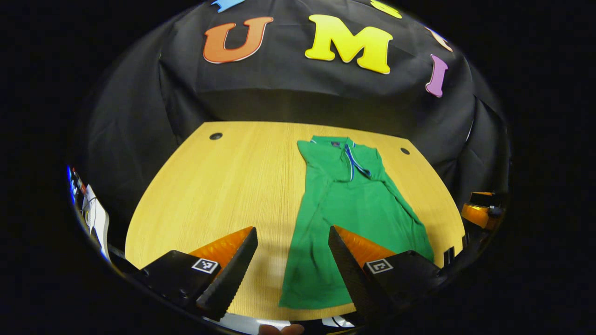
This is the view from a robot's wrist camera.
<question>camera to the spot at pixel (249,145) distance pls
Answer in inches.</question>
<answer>19.4 inches.</answer>
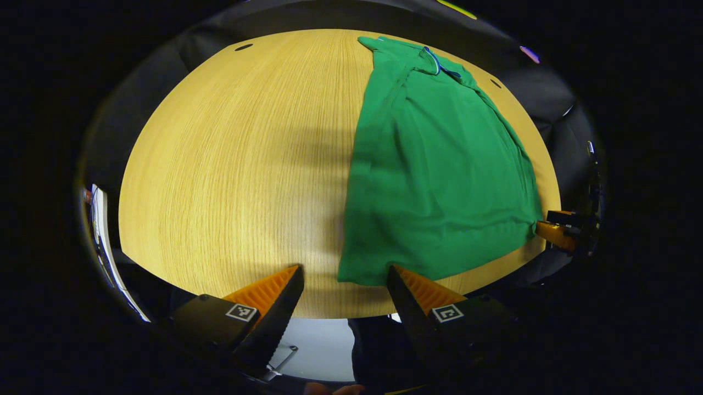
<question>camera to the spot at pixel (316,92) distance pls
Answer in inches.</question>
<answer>7.0 inches.</answer>
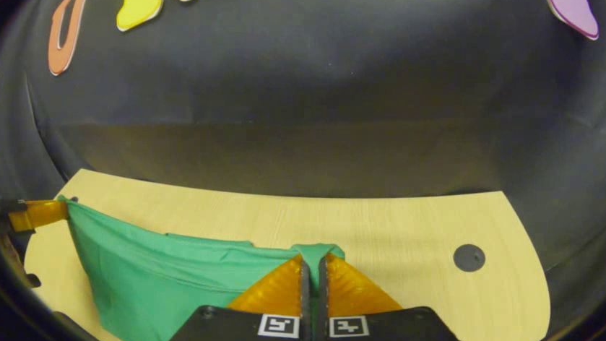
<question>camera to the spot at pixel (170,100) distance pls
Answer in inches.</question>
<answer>10.3 inches.</answer>
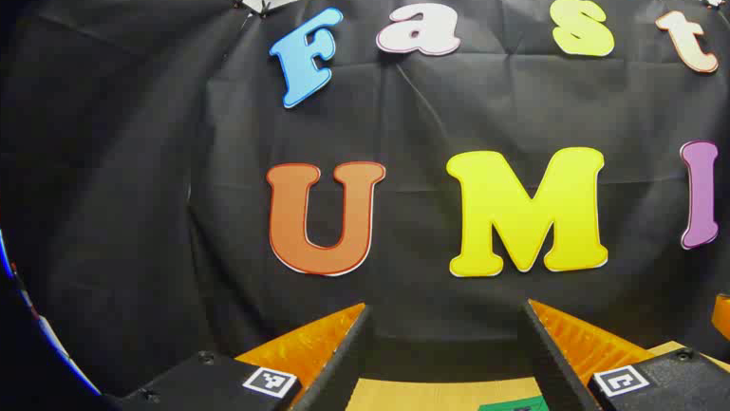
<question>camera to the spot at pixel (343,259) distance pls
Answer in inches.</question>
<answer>27.7 inches.</answer>
